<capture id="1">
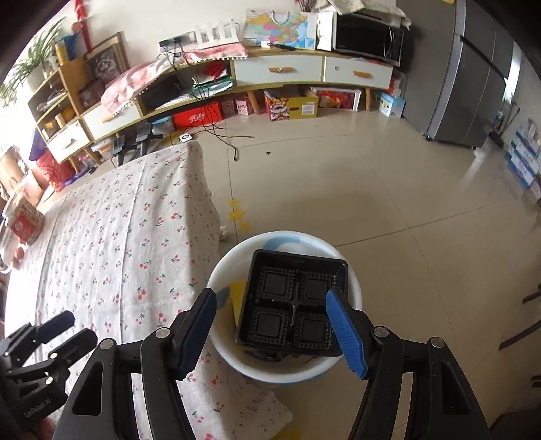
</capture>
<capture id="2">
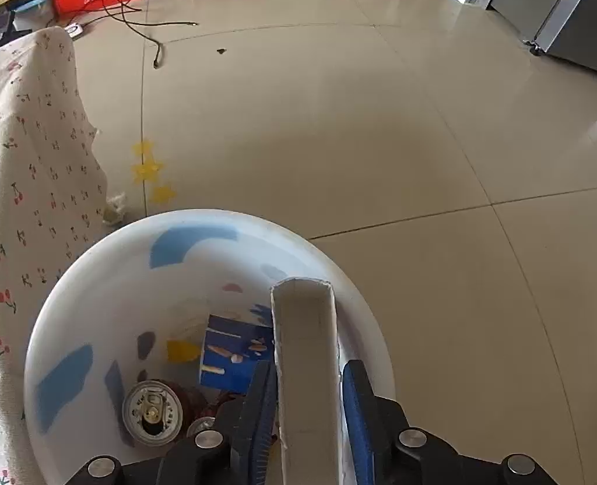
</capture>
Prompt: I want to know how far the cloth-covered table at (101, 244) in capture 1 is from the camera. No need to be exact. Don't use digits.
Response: two hundred sixty-six millimetres

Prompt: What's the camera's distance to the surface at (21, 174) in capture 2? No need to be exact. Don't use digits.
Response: one hundred ninety-eight millimetres

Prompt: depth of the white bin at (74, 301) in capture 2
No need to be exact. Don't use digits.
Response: one hundred sixty-one millimetres

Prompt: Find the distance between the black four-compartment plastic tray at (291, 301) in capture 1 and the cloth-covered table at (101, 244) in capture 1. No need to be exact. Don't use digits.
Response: three hundred sixteen millimetres

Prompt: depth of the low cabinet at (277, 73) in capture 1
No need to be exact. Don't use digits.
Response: eight hundred twenty-eight millimetres

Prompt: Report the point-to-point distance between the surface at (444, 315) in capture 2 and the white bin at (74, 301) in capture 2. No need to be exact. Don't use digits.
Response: four hundred seventy-nine millimetres

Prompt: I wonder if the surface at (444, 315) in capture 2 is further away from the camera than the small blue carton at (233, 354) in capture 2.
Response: yes

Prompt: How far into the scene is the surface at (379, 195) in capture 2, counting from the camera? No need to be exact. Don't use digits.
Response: five hundred seventy-four millimetres

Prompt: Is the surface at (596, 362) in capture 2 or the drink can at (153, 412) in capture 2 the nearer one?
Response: the drink can at (153, 412) in capture 2

